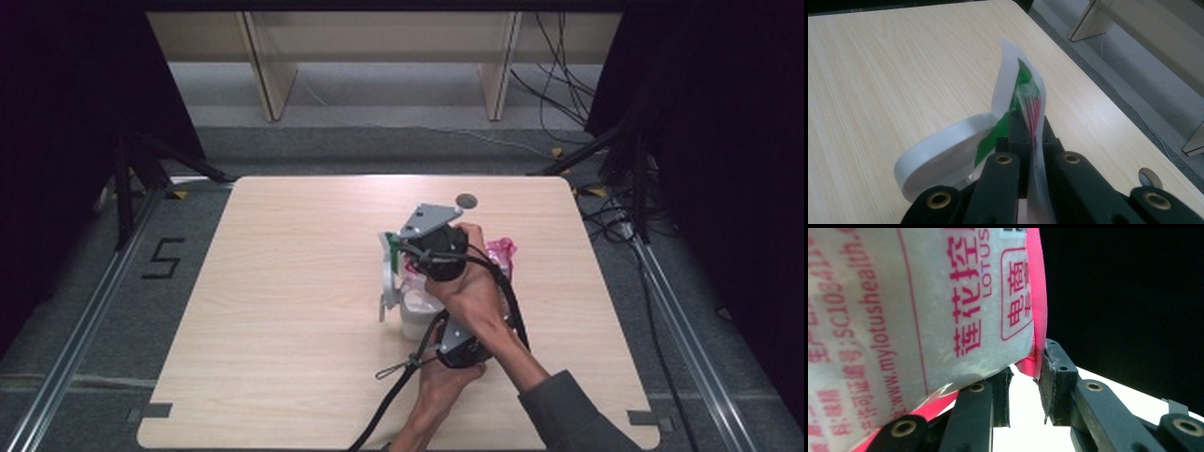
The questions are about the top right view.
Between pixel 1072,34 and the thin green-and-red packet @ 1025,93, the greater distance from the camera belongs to pixel 1072,34.
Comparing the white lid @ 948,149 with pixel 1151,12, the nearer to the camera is the white lid @ 948,149.
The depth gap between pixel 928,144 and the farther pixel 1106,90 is 134.4 cm.
